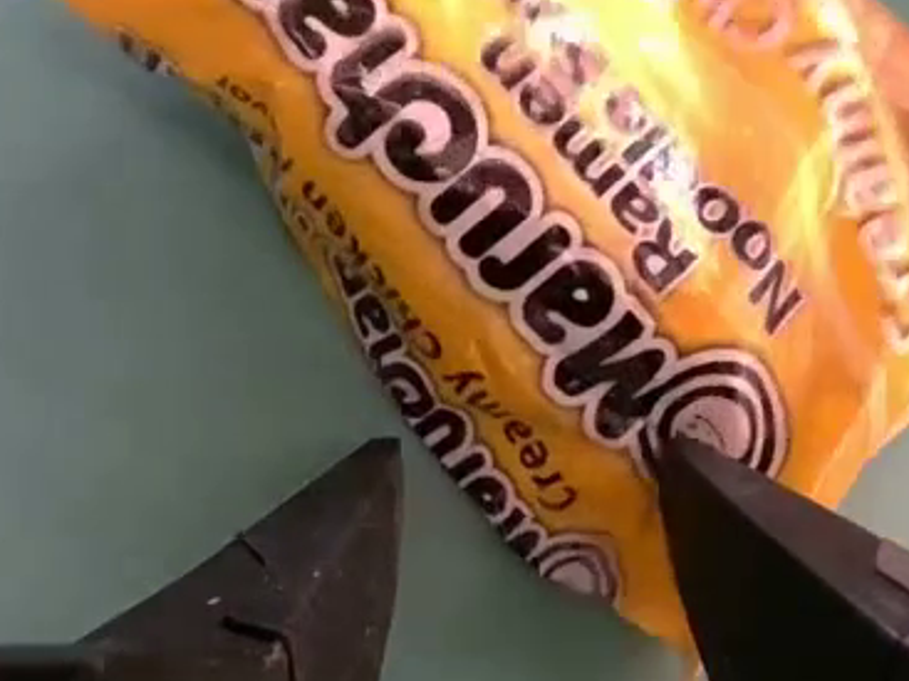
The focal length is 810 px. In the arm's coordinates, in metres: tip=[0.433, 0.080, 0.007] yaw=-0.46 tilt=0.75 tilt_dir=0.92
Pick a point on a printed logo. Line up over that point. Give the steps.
Printed logo: pixel (682, 409)
Spot straight below the gripper: (553, 487)
Offset right in the picture: about 0.013 m
Offset up in the picture: about 0.008 m
Picture right, in the arm's axes = (cos(yaw), sin(yaw)) = (cos(-0.46), sin(-0.46)) = (0.896, -0.444)
Picture up, in the arm's axes = (-sin(yaw), cos(yaw)) = (0.444, 0.896)
Move = offset right * picture right + offset up * picture up = 0.013 * (0.896, -0.444) + 0.008 * (0.444, 0.896) = (0.015, 0.001) m
New position = tip + move = (0.433, 0.080) + (0.015, 0.001) = (0.448, 0.081) m
Distance to move = sqrt(0.015^2 + 0.001^2) = 0.015 m
Already lined up (within 0.02 m)? 0.015 < 0.02, so yes
